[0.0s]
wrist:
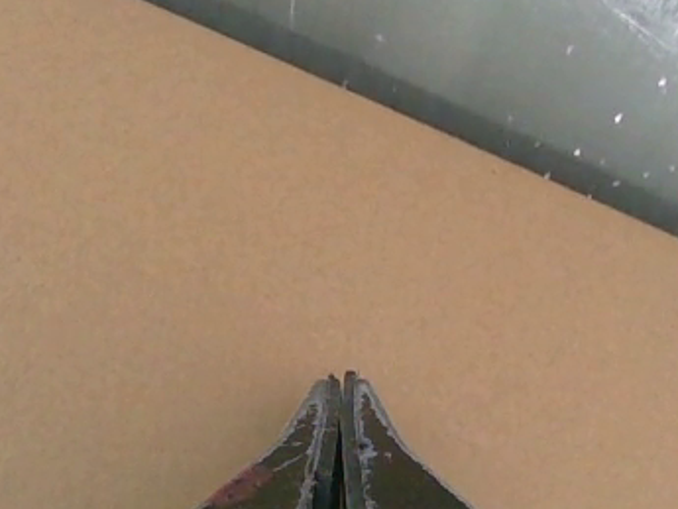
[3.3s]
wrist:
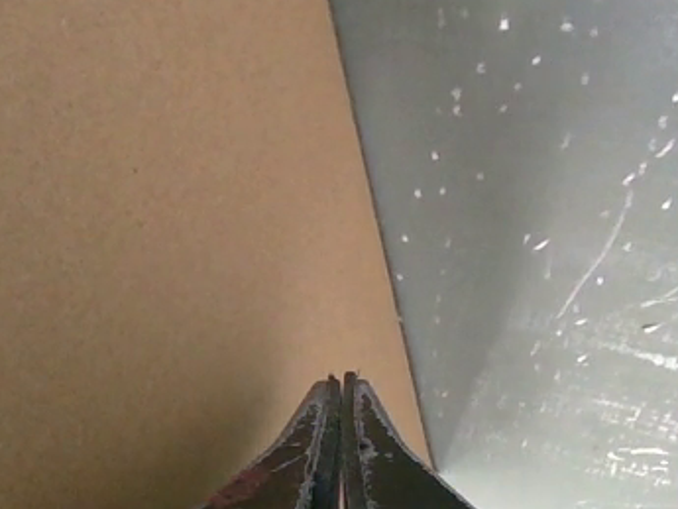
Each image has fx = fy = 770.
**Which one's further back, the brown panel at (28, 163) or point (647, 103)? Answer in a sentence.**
Point (647, 103) is deeper.

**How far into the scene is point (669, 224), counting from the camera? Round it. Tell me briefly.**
Roughly 19cm.

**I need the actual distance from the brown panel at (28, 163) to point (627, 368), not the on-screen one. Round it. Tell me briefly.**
roughly 18cm

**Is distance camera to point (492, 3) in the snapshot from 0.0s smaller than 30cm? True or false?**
true

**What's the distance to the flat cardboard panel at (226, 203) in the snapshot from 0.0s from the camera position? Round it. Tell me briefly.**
Roughly 18cm from the viewpoint.

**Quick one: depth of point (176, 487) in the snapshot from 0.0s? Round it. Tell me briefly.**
About 14cm from the camera.

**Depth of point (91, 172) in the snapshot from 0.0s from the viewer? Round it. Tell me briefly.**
Depth: 17cm.

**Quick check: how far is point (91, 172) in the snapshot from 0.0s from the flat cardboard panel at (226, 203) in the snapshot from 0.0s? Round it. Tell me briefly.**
Looks like 3cm.

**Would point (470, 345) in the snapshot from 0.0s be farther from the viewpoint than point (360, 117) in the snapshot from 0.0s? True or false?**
false

